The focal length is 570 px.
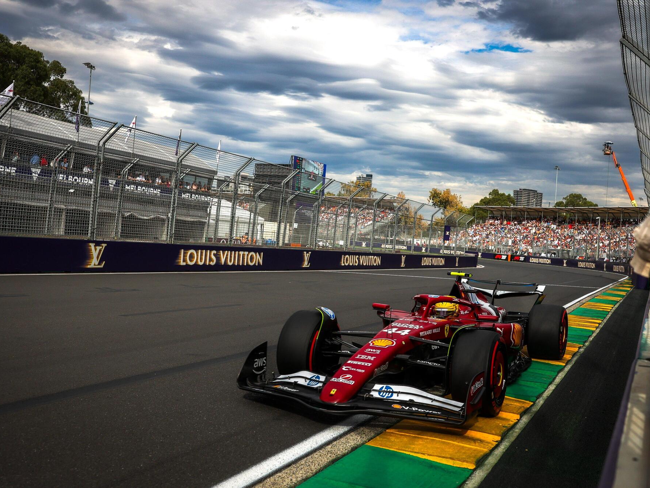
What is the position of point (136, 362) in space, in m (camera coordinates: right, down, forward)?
(-1.71, 1.07, 5.19)

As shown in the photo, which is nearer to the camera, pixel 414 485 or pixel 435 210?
pixel 414 485

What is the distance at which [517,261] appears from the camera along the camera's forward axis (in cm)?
4569

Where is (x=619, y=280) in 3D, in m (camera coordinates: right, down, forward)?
(12.90, 1.62, 25.07)

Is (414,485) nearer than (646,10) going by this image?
Yes

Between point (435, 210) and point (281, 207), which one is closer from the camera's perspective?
point (281, 207)

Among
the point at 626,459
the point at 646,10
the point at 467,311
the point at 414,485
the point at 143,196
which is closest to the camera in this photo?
the point at 626,459

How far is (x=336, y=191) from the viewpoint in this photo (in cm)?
1995

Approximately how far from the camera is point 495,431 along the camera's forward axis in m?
4.02

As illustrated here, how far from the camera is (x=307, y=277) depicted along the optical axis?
1574 cm

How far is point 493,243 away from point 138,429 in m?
53.1

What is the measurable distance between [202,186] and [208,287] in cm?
449

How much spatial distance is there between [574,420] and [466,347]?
3.53 ft

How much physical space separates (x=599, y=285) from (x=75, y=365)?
2011 cm

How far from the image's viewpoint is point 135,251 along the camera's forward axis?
13613 mm

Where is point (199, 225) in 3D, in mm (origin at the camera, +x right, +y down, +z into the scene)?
(-3366, -500, 15334)

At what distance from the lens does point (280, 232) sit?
18.3 meters

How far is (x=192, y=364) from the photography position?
526 cm

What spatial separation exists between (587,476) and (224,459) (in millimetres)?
2076

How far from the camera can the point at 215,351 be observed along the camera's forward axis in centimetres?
584

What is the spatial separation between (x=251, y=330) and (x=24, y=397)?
329cm

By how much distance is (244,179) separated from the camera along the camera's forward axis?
53.2 feet

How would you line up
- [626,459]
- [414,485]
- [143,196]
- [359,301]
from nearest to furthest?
1. [626,459]
2. [414,485]
3. [359,301]
4. [143,196]
